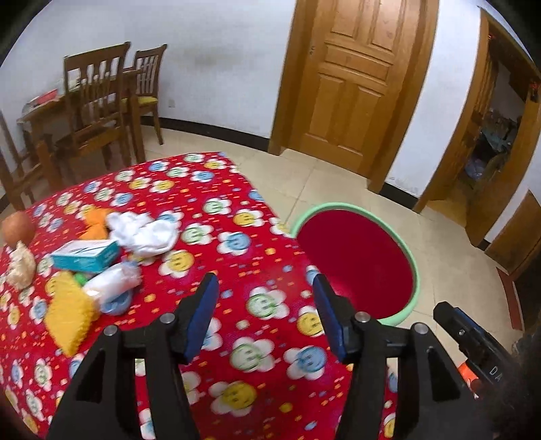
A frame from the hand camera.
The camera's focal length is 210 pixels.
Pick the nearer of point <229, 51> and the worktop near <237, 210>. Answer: The worktop near <237, 210>.
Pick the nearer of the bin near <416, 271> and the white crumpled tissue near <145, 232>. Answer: The white crumpled tissue.
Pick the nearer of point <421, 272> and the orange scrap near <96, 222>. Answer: The orange scrap near <96, 222>.
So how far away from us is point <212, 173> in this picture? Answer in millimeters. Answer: Approximately 360 mm.
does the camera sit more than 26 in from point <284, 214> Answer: yes
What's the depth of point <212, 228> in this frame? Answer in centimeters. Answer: About 26.3 cm.
